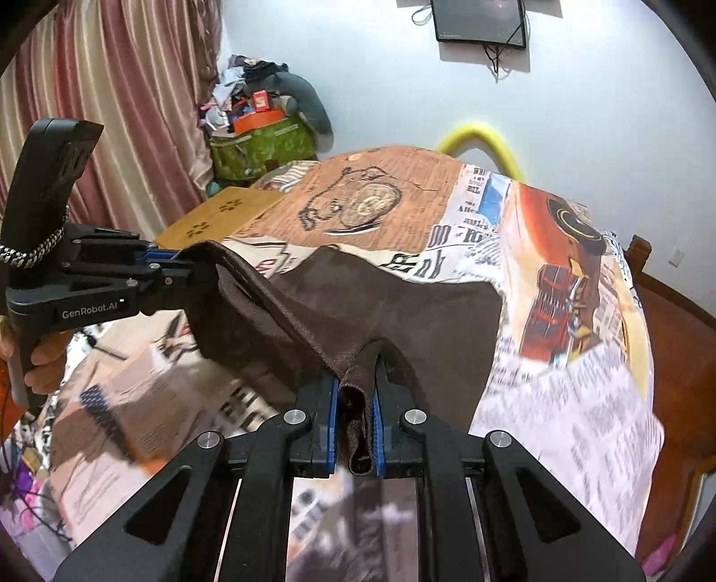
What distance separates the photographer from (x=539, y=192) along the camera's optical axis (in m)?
0.464

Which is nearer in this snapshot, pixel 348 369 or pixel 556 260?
pixel 348 369

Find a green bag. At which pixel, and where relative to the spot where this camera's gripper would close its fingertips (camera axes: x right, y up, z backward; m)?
(259, 143), offset (-0.477, 0.857, -1.118)

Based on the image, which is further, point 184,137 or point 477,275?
point 184,137

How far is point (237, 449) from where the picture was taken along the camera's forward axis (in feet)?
0.216

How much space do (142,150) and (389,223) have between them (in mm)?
1599

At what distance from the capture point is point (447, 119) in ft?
3.473

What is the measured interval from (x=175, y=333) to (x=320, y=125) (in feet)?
4.959

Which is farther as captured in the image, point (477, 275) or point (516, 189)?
point (516, 189)

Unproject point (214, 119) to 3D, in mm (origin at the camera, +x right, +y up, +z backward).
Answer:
(-866, 1144, -1339)

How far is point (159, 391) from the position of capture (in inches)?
9.06

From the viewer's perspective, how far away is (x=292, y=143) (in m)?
1.398

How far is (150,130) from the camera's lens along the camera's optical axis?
108.5 cm

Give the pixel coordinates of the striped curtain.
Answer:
(112, 112)

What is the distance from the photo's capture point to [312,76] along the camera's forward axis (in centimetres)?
121.4

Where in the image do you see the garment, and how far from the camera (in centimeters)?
[403,295], 27.8 centimeters

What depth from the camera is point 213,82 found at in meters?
1.310

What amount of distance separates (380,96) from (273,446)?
1.537 metres

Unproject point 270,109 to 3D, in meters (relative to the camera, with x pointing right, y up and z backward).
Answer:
(-0.434, 1.037, -1.208)

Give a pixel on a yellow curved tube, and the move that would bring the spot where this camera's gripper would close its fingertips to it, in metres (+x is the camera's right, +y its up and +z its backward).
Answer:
(483, 138), offset (0.628, 0.785, -0.894)

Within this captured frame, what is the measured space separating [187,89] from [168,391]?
6.414 feet
